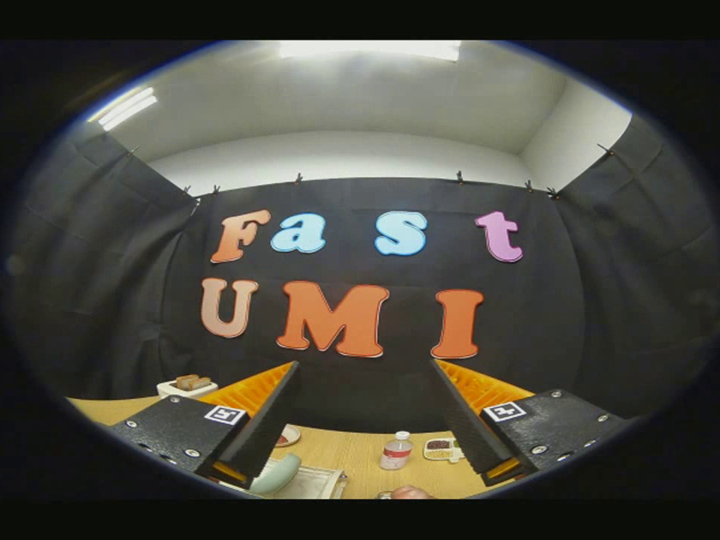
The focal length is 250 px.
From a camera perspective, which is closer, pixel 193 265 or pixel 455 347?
pixel 455 347

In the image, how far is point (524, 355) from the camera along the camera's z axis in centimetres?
60.3

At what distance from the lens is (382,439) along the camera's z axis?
1.881 ft

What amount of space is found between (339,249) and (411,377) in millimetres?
495

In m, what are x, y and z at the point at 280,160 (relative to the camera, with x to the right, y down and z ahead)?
(-0.482, -0.772, 1.306)

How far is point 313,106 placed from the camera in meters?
1.183

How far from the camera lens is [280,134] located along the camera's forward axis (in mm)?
1398

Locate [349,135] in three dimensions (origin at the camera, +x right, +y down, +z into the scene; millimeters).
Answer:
(-67, -993, 1360)

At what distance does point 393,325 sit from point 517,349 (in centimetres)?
41.4

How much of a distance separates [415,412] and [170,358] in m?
0.909

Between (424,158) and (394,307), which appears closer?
(394,307)

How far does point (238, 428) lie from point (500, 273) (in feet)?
2.614

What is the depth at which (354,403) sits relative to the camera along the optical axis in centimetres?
61.8

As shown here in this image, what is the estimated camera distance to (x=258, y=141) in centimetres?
137.5

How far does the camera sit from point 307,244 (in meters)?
0.786

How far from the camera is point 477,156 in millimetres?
1301

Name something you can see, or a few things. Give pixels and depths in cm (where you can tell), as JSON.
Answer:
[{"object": "red label", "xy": [396, 453], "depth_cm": 43.0}, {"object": "small round dish", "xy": [288, 435], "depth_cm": 56.1}, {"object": "person", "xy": [413, 493]}, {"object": "wooden table", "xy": [351, 454], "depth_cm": 51.0}]

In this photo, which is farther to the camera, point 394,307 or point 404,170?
point 404,170
